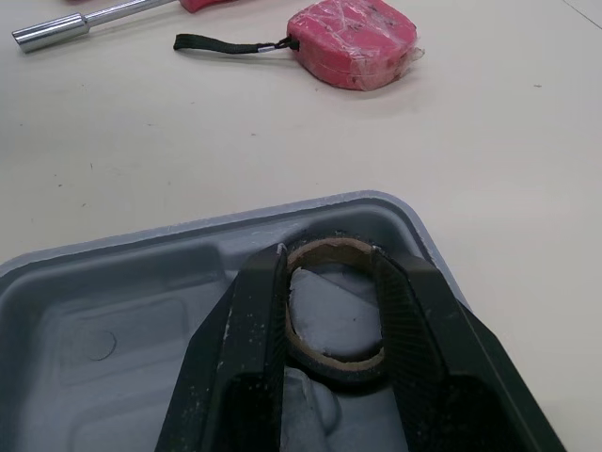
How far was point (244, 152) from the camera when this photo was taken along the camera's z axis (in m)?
0.148

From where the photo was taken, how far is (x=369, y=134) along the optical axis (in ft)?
0.519

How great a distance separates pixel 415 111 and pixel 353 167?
49 mm

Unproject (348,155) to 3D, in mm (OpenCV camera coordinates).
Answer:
(19, -29, 150)

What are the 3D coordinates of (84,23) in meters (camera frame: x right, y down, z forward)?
(-0.114, -0.106, 0.190)

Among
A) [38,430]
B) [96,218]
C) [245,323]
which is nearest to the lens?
[245,323]

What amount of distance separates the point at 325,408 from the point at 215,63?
0.550 feet

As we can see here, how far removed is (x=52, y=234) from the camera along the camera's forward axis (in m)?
0.121

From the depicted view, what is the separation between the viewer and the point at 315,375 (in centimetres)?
8.9

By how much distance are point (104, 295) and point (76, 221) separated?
38 mm

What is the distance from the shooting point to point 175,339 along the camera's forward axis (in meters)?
0.098

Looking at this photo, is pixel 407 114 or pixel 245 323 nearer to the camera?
pixel 245 323

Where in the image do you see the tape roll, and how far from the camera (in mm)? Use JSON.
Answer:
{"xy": [330, 362], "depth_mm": 91}

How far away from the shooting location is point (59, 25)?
0.186 m

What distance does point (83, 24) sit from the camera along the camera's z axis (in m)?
0.190

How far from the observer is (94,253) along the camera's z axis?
9.8 centimetres

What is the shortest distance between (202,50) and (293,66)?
0.163ft
